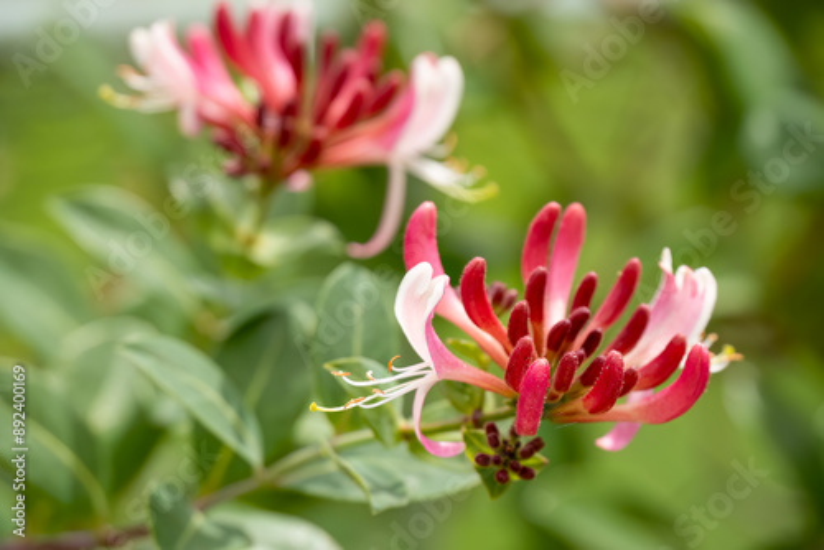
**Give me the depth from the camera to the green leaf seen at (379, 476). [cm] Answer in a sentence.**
From the look of it, the green leaf seen at (379, 476) is 28.4 centimetres from the camera.

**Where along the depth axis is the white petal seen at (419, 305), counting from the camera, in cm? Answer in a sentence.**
The range from the camera to the white petal seen at (419, 305) is 26.1 centimetres.

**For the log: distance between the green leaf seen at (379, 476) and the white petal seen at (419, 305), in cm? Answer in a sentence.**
The real-world distance between the green leaf seen at (379, 476) and the white petal seen at (419, 305) is approximately 4.2 centimetres.

